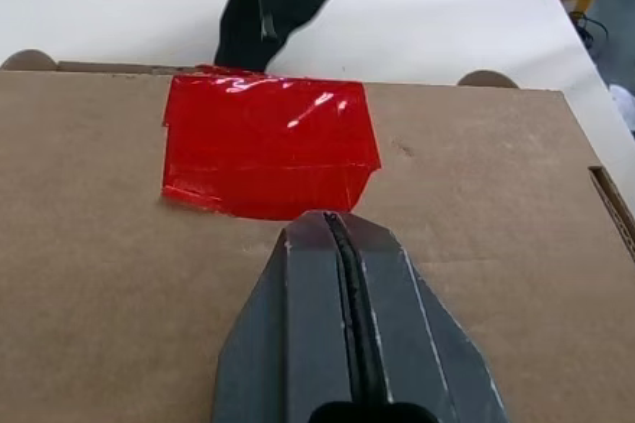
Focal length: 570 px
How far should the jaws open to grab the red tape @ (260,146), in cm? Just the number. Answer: 4.6
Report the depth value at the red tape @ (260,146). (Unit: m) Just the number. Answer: 0.120
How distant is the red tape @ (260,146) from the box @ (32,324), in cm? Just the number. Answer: 5.5
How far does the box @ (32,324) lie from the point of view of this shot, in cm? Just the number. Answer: 9.2
